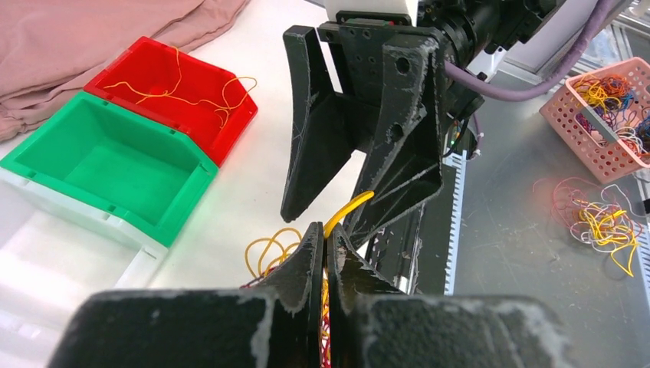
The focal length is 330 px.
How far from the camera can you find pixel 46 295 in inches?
14.05

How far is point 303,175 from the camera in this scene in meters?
0.219

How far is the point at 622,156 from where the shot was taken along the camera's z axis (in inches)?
22.99

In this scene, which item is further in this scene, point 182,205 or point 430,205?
point 430,205

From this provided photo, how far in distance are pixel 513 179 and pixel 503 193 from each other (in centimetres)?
4.2

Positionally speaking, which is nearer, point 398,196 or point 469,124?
point 398,196

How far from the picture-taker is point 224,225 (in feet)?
1.436

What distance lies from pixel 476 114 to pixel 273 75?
15.73 inches

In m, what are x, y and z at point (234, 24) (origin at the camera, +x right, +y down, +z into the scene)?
(-0.180, -0.303, 0.621)

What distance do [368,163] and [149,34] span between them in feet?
1.756

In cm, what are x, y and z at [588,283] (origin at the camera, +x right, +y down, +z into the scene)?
(41.1, 15.6, 52.2)

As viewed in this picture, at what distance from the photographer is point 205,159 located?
422mm

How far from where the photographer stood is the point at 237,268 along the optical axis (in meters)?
0.416

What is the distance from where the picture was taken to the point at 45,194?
1.096 ft

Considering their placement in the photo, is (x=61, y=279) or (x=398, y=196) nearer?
(x=398, y=196)

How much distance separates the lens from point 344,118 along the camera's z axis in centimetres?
23.1

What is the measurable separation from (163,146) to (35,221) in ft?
0.548
